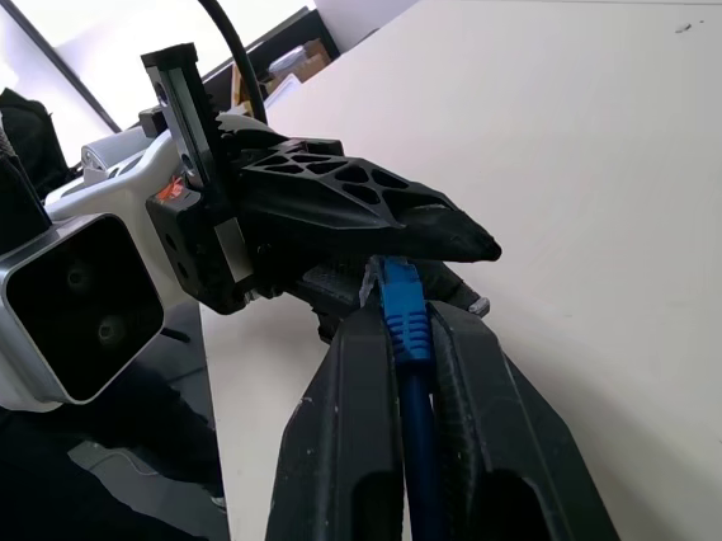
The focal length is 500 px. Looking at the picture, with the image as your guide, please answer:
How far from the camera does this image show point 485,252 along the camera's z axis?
0.331 feet

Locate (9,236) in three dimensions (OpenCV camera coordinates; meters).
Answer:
(-0.093, -0.009, 0.130)

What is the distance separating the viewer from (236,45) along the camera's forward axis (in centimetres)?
20.1

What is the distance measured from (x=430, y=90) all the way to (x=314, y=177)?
331mm

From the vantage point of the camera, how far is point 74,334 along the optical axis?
135 millimetres

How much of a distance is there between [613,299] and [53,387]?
0.628 ft

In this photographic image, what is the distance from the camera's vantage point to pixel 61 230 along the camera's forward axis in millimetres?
137

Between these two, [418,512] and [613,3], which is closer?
[418,512]

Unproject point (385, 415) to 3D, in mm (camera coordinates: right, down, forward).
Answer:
(3, 19, 65)

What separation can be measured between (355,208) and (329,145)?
45mm

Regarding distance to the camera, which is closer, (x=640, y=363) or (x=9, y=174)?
(x=9, y=174)

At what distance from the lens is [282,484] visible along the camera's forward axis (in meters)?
0.061

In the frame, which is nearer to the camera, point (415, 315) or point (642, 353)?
point (415, 315)

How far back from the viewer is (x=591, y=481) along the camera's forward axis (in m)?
0.059

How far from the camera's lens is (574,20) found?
1.210ft

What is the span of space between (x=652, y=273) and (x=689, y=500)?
0.281ft

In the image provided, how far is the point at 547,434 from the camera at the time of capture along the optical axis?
2.45 inches
